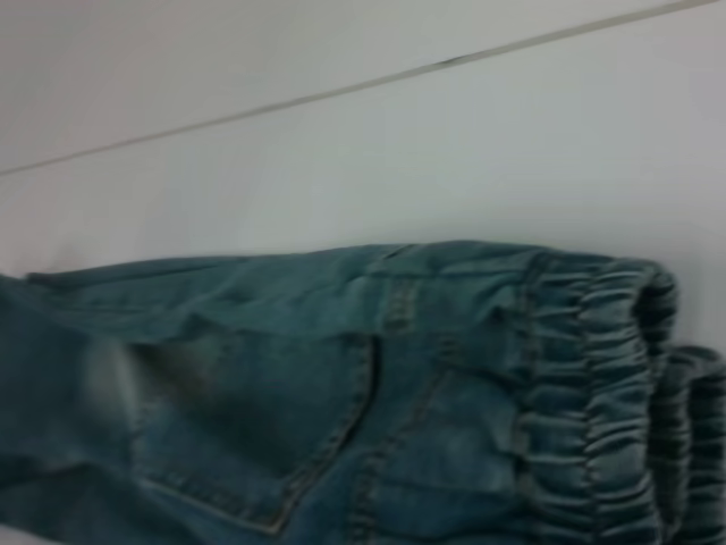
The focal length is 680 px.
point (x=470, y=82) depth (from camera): 37.1 centimetres
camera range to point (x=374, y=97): 40.7 centimetres
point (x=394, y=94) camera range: 39.9 centimetres
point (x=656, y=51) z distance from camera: 31.6 centimetres
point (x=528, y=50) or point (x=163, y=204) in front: point (x=528, y=50)
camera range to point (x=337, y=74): 43.2 centimetres
